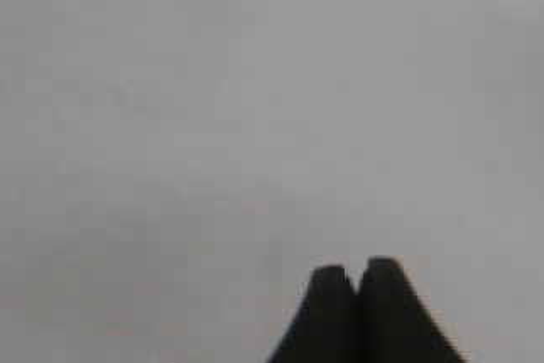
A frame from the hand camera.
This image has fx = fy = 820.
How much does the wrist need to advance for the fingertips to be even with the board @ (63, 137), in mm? 77 mm
